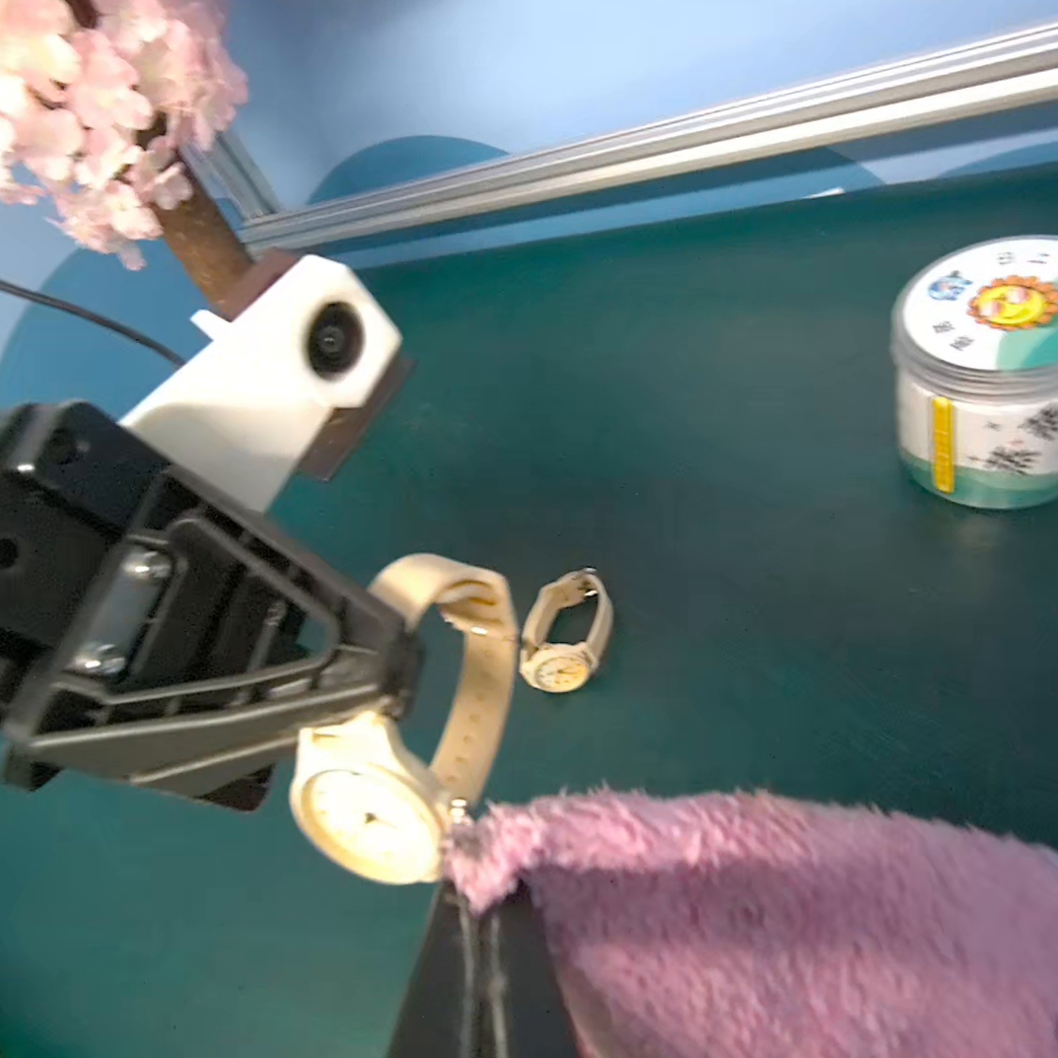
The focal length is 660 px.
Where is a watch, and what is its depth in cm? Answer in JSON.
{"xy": [556, 665], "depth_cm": 36.7}
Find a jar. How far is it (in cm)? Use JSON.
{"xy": [1022, 315], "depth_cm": 28.5}
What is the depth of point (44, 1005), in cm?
42.3
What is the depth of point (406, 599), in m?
0.134
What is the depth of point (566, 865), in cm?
9.5
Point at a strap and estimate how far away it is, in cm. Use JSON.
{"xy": [424, 582], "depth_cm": 13.6}
